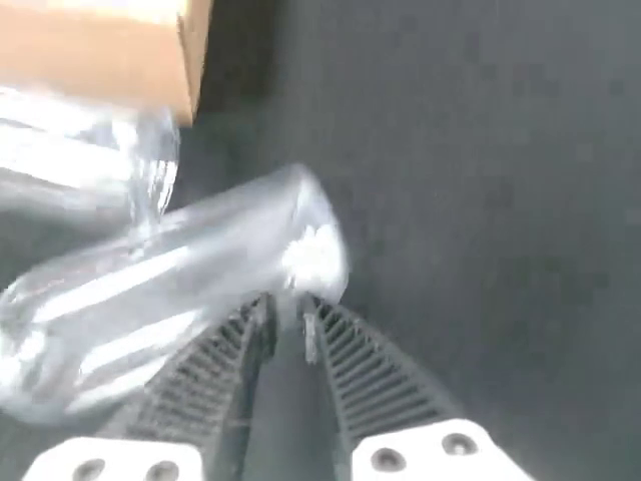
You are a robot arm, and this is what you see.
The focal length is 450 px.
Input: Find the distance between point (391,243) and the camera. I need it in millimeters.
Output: The depth is 175 millimeters.
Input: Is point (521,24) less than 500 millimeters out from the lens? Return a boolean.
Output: True
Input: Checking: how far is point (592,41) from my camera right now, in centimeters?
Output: 22 centimeters or so.
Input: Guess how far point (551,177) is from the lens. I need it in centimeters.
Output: It's about 20 centimeters away.
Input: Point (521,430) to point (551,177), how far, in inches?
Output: It comes to 4 inches.
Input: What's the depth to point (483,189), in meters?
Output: Somewhere near 0.19 meters.
